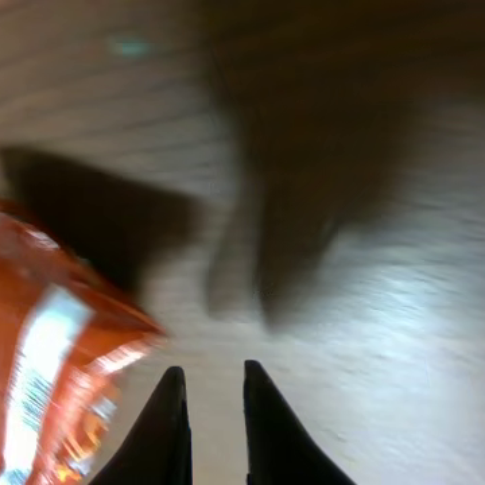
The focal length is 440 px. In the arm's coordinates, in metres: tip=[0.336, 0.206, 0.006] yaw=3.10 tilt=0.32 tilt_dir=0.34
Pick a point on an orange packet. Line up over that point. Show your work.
Orange packet: at (49, 330)
Going straight down, the gripper lands at: (227, 341)
Gap right in the image ≈ -0.032 m
Gap up in the image ≈ 0.017 m
Image right, in the arm's axes = (cos(yaw), sin(yaw)) = (cos(3.10), sin(3.10)) = (-0.999, 0.042)
Image up, in the arm's axes = (-sin(yaw), cos(yaw)) = (-0.042, -0.999)
Move = gap right · image right + gap up · image up = -0.032 · (-0.999, 0.042) + 0.017 · (-0.042, -0.999) = (0.031, -0.018) m
New position = tip + move = (0.336, 0.206) + (0.031, -0.018) = (0.367, 0.188) m
Distance to move = √(0.031² + (-0.018)²) = 0.036 m
Lined up before moving (within 0.02 m)? 0.036 ≥ 0.02, so no
